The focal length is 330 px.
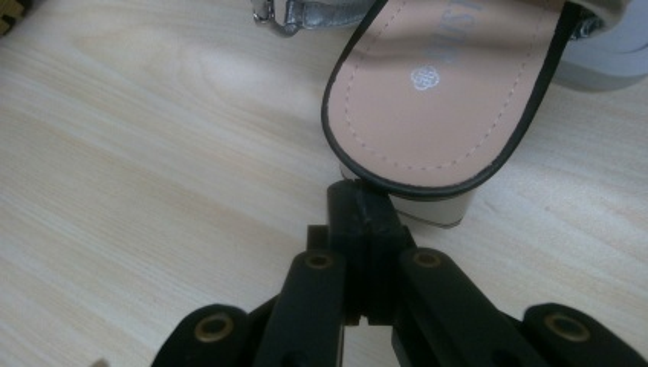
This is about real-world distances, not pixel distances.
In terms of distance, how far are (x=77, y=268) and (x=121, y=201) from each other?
0.045 meters

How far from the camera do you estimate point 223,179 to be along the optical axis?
0.543 feet

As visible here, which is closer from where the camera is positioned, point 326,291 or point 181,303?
point 326,291

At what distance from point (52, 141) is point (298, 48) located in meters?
0.155

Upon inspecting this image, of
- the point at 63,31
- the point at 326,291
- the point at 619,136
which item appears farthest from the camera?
the point at 63,31

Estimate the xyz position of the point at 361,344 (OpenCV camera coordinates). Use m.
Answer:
(0.016, 0.070, 0.143)

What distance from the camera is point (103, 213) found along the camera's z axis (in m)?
0.180

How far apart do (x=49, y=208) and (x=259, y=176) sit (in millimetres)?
130

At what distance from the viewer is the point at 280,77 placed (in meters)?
0.164

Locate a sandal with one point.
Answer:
(443, 92)

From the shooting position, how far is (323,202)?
0.502 feet

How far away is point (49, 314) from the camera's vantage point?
0.181m

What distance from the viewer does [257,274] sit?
157mm

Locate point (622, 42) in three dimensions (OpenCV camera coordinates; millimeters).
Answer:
(109, -52, 121)

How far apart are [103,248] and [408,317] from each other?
175 millimetres

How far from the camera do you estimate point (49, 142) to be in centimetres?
19.4

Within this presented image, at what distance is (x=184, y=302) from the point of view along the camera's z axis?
164mm

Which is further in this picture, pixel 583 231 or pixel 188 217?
pixel 188 217
